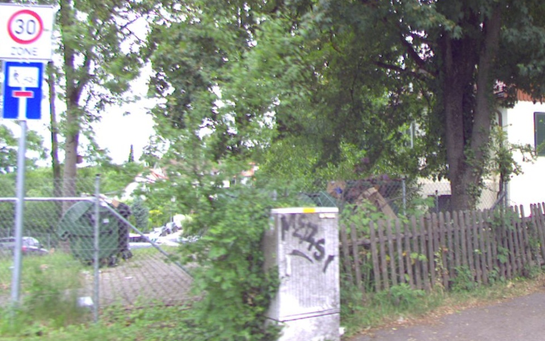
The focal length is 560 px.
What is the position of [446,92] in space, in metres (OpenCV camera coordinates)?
(2.49, -1.07, 7.84)

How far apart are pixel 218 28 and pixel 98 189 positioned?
2427 millimetres

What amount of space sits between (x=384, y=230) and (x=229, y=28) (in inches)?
101

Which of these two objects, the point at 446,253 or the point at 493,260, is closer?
the point at 446,253

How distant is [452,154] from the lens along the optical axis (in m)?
7.75

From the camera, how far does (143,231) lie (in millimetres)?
6336

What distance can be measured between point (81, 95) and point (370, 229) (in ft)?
56.9

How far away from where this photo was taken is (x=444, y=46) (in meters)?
7.64

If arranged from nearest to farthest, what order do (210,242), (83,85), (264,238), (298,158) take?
(210,242) < (264,238) < (298,158) < (83,85)

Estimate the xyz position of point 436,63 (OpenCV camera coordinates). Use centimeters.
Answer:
(235, -146, 781)

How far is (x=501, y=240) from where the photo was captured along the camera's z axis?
22.2 feet

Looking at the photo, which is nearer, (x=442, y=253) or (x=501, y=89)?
(x=442, y=253)

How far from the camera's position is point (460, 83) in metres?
7.64

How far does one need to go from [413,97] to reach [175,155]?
768 cm

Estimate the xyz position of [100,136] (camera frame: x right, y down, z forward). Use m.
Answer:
(-1.38, -0.27, 4.75)

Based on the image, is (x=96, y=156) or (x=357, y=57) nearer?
(x=96, y=156)

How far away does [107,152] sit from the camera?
4942 millimetres

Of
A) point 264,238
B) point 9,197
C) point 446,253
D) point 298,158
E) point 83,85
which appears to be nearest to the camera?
point 264,238

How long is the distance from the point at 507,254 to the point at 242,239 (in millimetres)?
3994

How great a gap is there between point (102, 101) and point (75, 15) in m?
16.9

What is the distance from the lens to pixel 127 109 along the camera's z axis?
15.0ft

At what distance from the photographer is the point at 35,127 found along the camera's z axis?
78.5 feet

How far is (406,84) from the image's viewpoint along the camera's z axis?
1104 cm
